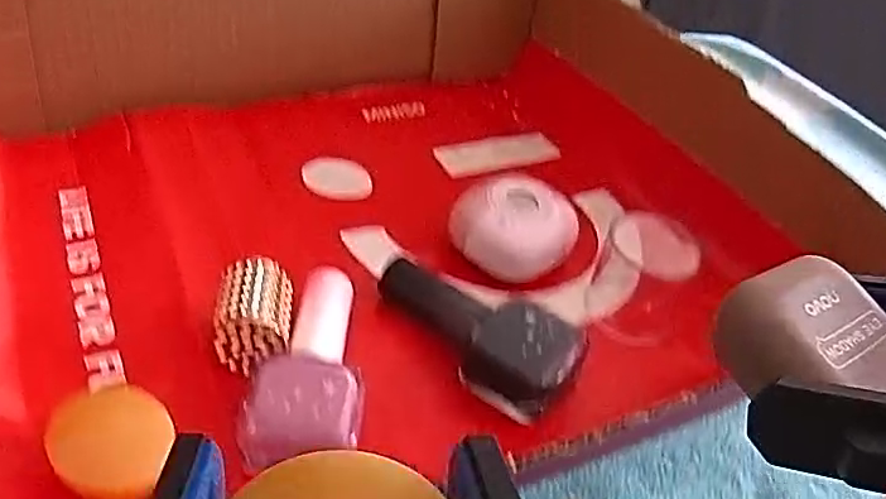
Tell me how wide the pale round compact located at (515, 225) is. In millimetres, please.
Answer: The true width of the pale round compact located at (515, 225) is 47mm.
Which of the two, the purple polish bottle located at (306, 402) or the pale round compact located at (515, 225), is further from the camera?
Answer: Of the purple polish bottle located at (306, 402) and the pale round compact located at (515, 225), the more remote from the camera is the pale round compact.
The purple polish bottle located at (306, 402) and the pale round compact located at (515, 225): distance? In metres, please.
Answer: The straight-line distance between the purple polish bottle located at (306, 402) and the pale round compact located at (515, 225) is 0.118m.
